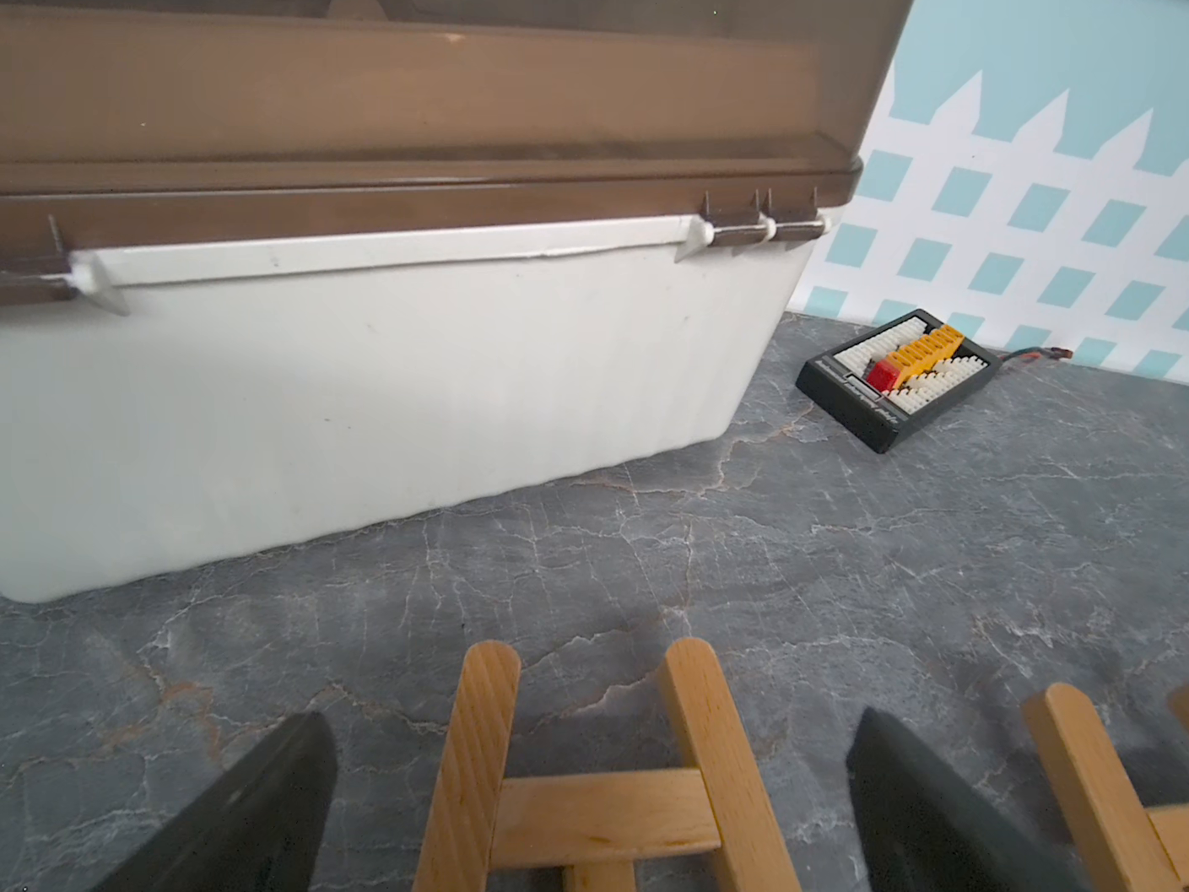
Measured along its longest side, the pale wooden board near 587,817 is about 0.061 m.
Of the black connector board near 874,413 and the pale wooden board near 587,817, the shallower in depth is the pale wooden board.
